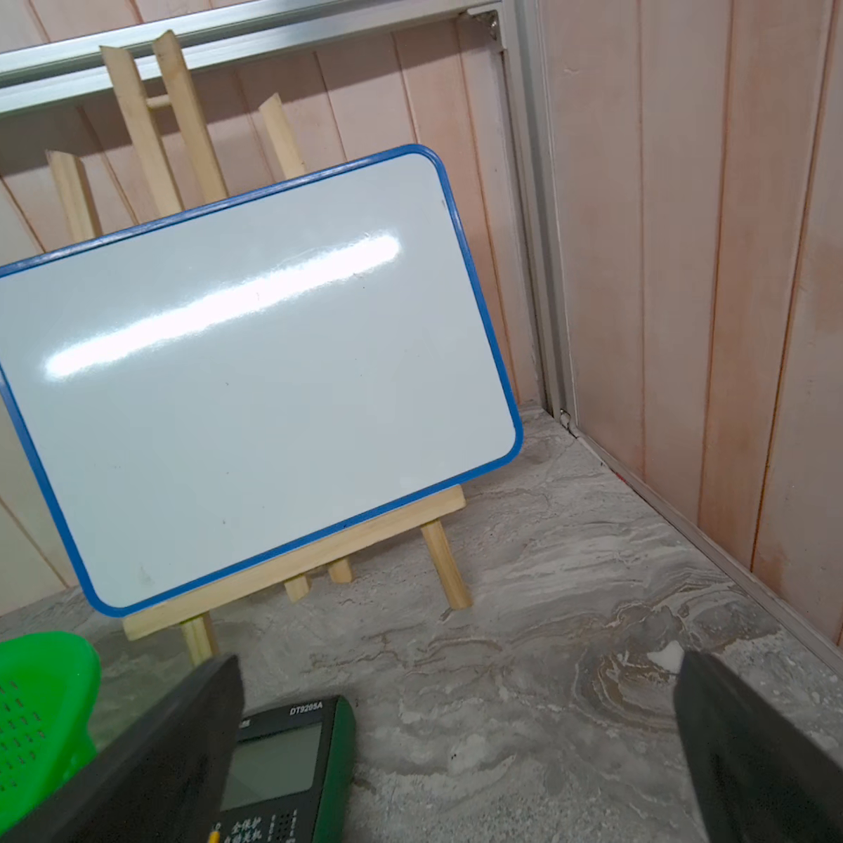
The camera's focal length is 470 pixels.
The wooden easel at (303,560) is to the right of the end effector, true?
Nope.
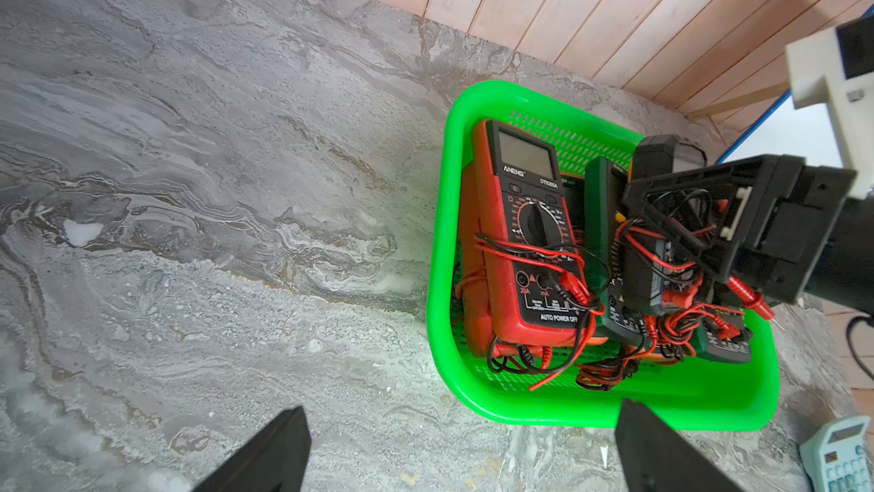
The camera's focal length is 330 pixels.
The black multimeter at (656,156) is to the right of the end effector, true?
Yep.
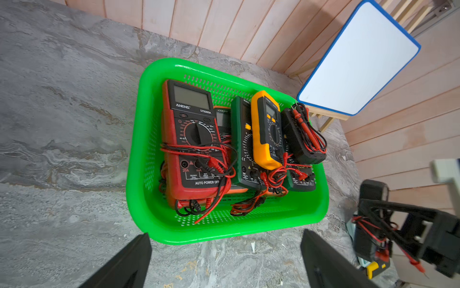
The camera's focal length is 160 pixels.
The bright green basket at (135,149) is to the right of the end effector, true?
Nope.
